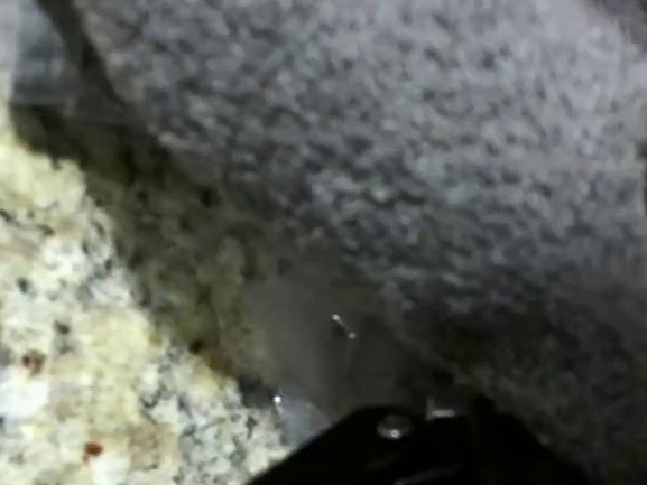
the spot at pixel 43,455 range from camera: 0.157 meters
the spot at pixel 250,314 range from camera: 0.177 meters
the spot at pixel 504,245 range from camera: 0.099 meters
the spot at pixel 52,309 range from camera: 0.158 meters
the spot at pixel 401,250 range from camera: 0.103 meters
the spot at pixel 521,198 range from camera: 0.099 meters
